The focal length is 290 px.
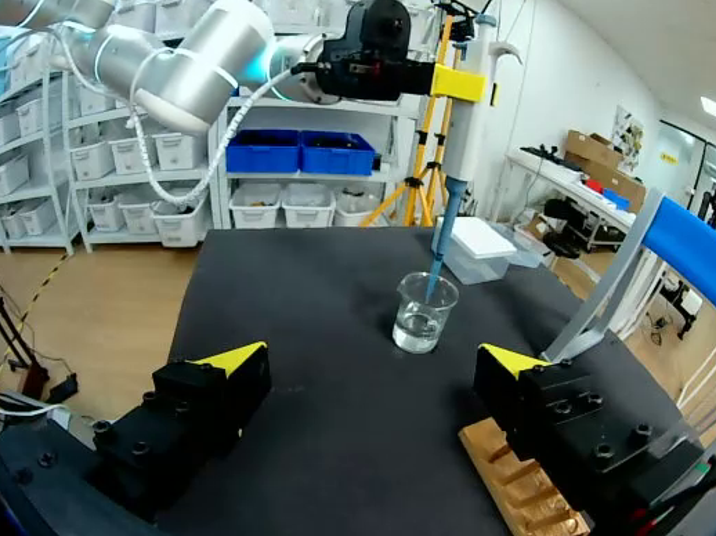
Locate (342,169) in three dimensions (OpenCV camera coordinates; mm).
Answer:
(-94, -555, 1580)

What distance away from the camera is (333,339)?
35.2 cm

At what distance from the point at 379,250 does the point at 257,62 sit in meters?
0.375

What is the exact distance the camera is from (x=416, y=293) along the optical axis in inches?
12.85

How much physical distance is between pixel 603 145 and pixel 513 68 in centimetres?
144.3

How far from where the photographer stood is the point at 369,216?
1.794m

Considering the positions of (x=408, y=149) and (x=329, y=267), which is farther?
(x=408, y=149)

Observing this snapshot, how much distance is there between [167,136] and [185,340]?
155.0 centimetres

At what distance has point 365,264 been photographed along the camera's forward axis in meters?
0.495

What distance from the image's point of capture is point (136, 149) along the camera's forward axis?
1.249m

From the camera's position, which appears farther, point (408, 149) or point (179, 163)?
point (408, 149)

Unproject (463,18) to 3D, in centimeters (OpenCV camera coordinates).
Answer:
(62.8, -151.5, 120.5)

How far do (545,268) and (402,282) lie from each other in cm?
42.0

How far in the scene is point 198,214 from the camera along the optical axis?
1.524m

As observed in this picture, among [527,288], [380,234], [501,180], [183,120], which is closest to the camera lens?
[183,120]

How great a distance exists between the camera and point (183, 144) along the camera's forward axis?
4.402 feet

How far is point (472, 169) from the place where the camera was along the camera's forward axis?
219 millimetres
